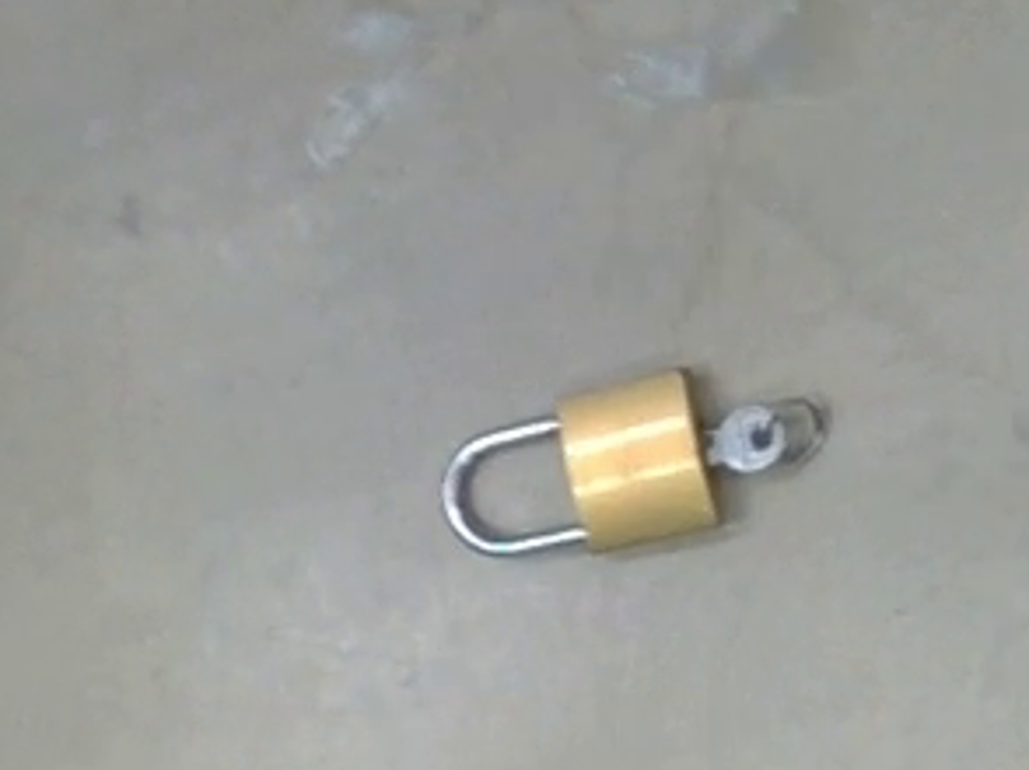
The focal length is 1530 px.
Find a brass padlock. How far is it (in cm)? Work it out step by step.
Position in the image: (635, 446)
Edges: (445, 511), (822, 416)
Span in the image = sqrt((822 - 445)**2 + (511 - 416)**2) = 389 px
Physical span ~ 9.2 cm
Distance = focal length * physical span / span in the image = 1530 * 9.2 / 389 = 36.2 cm
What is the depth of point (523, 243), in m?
0.359
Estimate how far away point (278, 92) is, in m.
0.374
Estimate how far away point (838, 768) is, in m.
0.347
